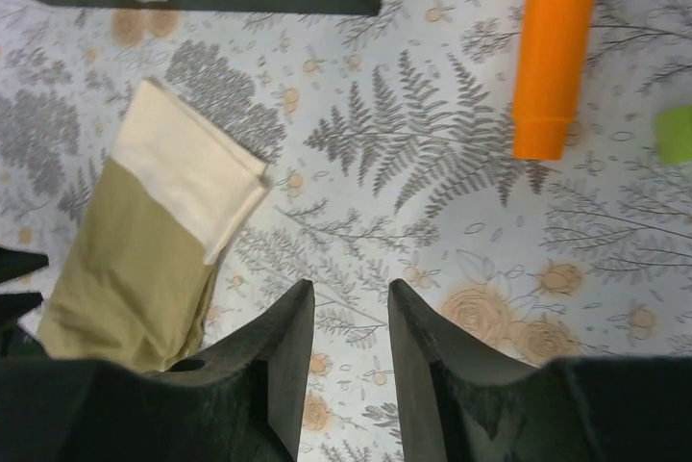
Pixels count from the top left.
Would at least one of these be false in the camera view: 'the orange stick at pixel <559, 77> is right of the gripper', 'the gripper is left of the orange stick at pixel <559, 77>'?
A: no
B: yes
A
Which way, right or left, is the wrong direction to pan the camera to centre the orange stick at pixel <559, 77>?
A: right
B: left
B
